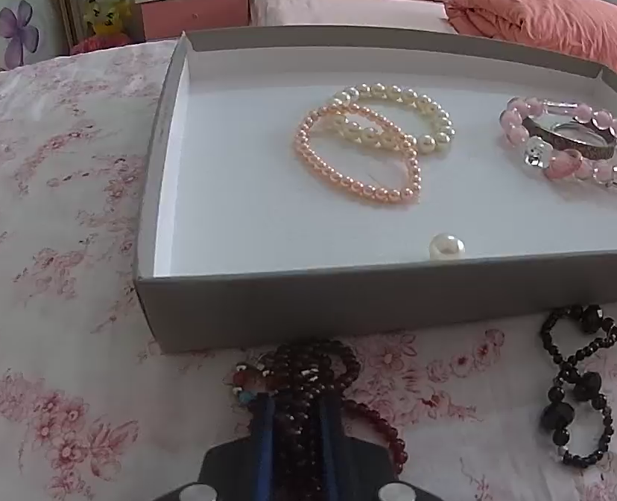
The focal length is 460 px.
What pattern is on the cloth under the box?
The cloth has a reddish-pink floral print on a pale background.
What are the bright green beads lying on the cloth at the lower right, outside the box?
Those beads are black rather than bright green, and they look like beaded jewellery.
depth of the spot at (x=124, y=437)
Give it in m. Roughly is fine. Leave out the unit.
0.12
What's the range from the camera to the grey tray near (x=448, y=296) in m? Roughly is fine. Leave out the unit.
0.13
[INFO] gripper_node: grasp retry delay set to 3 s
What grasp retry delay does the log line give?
3 s
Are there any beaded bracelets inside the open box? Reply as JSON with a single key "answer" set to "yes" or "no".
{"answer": "yes"}
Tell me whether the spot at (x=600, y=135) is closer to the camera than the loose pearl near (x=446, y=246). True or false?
false
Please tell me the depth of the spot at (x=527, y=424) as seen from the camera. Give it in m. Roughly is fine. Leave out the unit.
0.12
